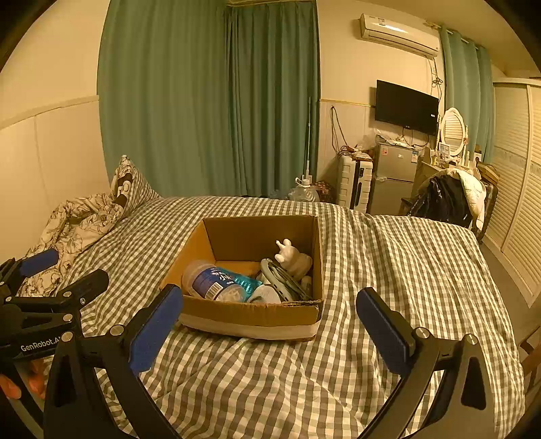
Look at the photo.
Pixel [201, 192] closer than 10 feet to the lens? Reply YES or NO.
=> YES
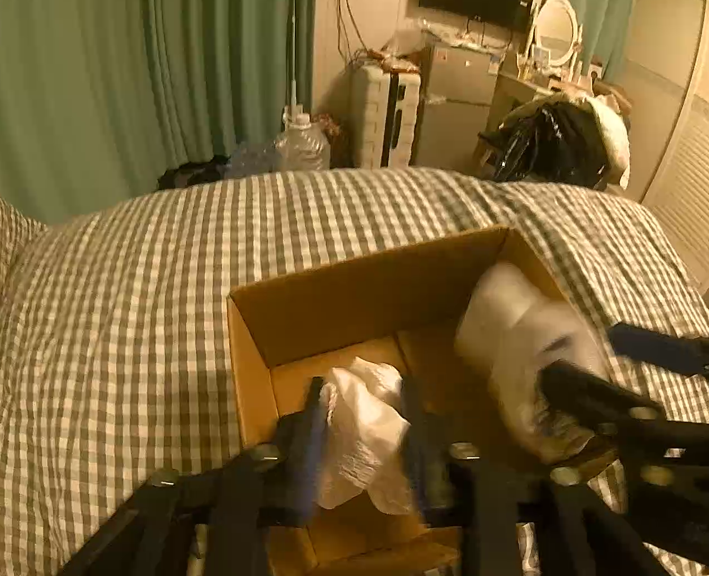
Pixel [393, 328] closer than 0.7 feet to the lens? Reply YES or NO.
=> NO
